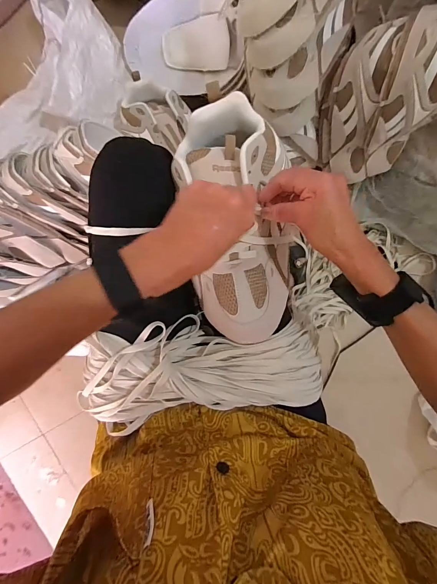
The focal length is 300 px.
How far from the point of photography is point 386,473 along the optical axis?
2.623 ft

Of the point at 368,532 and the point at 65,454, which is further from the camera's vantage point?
the point at 65,454

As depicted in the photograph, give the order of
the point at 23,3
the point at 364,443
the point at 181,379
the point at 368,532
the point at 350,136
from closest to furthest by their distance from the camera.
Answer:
the point at 368,532, the point at 181,379, the point at 350,136, the point at 23,3, the point at 364,443

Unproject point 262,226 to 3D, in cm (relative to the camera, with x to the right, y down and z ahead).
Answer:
(5.0, -7.5, 33.9)

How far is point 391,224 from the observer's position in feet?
2.199

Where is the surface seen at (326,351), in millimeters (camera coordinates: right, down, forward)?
(260, 142, 717)

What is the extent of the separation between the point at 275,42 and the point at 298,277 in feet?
1.381

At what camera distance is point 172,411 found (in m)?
0.369

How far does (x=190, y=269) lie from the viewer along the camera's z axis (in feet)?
0.815

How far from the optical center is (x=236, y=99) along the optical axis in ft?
1.082

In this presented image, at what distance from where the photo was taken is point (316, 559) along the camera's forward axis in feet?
0.665

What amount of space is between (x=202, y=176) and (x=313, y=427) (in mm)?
319

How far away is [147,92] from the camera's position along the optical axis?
2.059 ft

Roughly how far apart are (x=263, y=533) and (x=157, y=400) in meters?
0.172

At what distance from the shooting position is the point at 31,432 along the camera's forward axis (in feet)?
2.474

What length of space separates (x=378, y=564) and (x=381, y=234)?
63.9 cm

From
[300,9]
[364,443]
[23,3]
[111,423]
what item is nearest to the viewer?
[111,423]

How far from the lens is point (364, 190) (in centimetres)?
65.9

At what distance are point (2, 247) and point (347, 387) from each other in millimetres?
970

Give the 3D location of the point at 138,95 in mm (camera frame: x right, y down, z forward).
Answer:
(-167, -408, 622)

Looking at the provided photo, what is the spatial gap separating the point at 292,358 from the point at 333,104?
0.449 meters

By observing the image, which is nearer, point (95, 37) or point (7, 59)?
point (95, 37)

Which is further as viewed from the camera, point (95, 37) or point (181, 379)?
point (95, 37)
